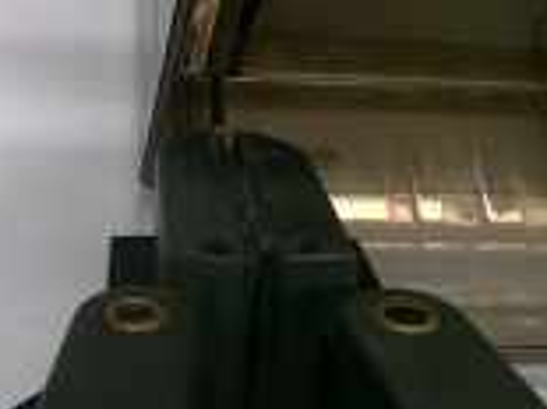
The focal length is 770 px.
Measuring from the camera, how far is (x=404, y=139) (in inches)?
5.81

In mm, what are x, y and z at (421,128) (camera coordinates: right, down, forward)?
(27, -14, 149)

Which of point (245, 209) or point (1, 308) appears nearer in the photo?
point (245, 209)

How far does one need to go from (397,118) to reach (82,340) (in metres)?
0.10

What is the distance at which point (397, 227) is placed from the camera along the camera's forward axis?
0.460ft

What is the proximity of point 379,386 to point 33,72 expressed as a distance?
0.333 ft

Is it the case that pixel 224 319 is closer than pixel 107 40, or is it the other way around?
pixel 224 319

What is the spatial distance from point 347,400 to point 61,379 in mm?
29

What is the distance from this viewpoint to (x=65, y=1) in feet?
0.49

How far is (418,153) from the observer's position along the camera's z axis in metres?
0.15

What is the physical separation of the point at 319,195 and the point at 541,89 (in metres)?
0.09

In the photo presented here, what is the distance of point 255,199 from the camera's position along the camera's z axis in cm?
9.1

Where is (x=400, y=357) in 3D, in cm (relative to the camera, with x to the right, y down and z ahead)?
(1.1, 1.4, 7.0)

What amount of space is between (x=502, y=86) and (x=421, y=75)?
0.02m

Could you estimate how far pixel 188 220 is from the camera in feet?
0.28

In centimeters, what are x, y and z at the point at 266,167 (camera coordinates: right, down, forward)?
(-0.1, -0.5, 9.8)

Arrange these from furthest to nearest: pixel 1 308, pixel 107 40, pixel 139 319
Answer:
pixel 107 40 > pixel 1 308 > pixel 139 319

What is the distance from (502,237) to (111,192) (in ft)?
0.23

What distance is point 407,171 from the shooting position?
14.5cm

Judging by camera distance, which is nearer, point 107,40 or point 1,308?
point 1,308

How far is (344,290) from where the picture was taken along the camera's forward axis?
81 mm

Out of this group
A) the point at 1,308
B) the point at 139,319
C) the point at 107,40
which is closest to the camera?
the point at 139,319

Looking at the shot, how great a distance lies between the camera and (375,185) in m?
0.14
